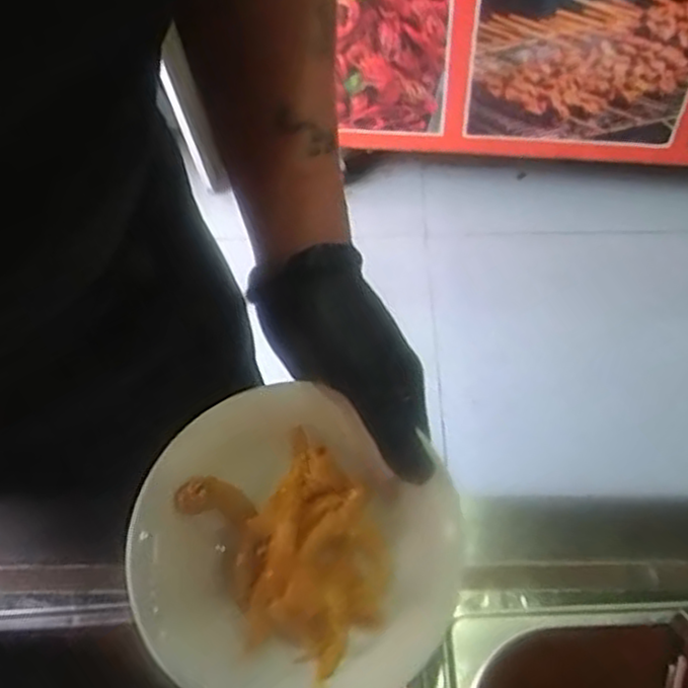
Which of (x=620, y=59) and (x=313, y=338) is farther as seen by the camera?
(x=620, y=59)

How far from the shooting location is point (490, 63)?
157.8cm

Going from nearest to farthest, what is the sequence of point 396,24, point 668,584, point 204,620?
point 204,620 < point 668,584 < point 396,24

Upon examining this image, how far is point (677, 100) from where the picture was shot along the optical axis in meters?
1.58

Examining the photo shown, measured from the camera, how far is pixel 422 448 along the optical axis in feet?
1.31

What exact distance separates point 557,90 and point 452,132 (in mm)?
246

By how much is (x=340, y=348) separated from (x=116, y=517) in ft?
0.66

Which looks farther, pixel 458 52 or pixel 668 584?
pixel 458 52

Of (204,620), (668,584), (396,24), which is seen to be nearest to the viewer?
(204,620)

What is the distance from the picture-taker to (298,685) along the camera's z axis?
388mm

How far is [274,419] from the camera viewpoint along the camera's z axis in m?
0.42

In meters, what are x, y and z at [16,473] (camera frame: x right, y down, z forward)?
(-0.210, 0.083, 0.491)

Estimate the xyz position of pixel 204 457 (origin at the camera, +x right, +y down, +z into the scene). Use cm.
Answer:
(-7.7, 6.3, 41.7)

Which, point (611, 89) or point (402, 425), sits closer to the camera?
point (402, 425)

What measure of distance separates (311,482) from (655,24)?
53.90 inches

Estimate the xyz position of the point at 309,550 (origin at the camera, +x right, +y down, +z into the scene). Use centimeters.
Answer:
(-1.8, 11.1, 40.5)

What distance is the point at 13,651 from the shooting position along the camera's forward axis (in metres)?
0.26

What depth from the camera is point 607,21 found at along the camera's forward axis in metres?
1.45

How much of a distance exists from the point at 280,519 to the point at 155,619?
0.265ft

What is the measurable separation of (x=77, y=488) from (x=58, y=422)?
46 millimetres

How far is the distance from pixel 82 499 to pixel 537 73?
1.41 m

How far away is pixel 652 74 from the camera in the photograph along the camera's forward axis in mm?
1528

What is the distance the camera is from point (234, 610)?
0.41m
